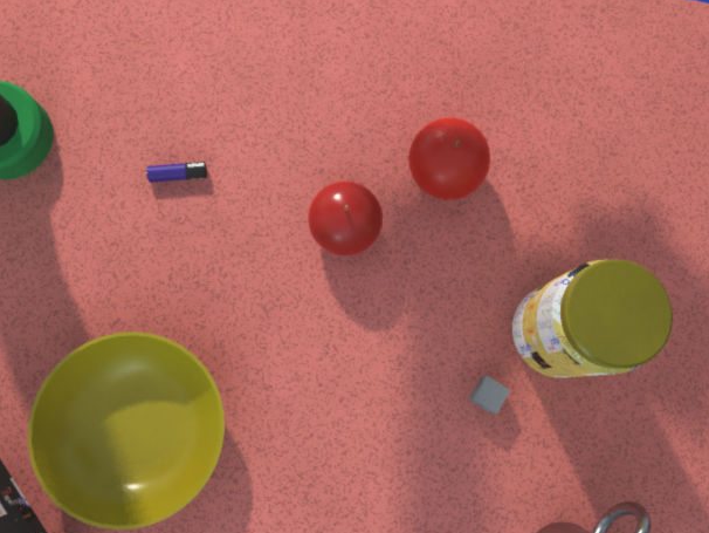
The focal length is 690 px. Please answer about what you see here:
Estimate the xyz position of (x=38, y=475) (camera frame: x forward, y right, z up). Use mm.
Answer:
(533, -242, -159)

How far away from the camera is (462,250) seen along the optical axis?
2.020 feet

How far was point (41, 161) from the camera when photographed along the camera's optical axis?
2.010ft

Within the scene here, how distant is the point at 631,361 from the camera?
0.462m

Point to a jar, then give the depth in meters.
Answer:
(593, 321), 0.467 meters

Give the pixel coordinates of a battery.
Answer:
(177, 171)

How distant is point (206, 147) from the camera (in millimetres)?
627

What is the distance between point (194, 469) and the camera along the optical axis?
55.7 cm

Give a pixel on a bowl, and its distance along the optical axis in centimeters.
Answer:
[125, 430], 57.6 centimeters

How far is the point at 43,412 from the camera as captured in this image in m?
0.550

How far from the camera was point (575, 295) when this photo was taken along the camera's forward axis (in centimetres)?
46.9

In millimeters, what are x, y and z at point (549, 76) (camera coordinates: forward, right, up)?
(649, 184, 179)

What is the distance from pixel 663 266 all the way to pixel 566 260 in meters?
0.089

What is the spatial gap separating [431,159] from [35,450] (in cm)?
38.7

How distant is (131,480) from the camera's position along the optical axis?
566 mm
